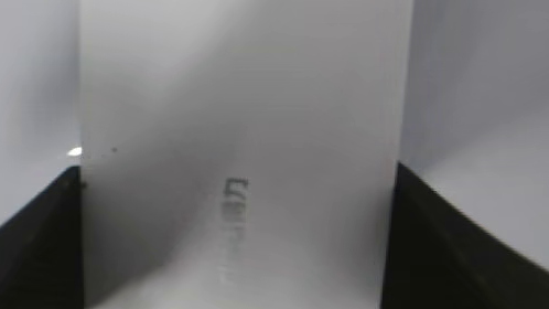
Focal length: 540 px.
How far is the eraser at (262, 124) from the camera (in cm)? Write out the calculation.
Real span ≈ 6.0 cm
Opposite edges: (81, 120), (401, 128)
Apparent span = √((401 − 81)² + (128 − 120)²) = 320 px
Depth = focal length × real span ÷ apparent span = 540 × 6.0 ÷ 320 = 10.1 cm
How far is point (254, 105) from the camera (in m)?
0.100
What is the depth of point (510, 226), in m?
0.150
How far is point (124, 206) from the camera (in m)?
0.105
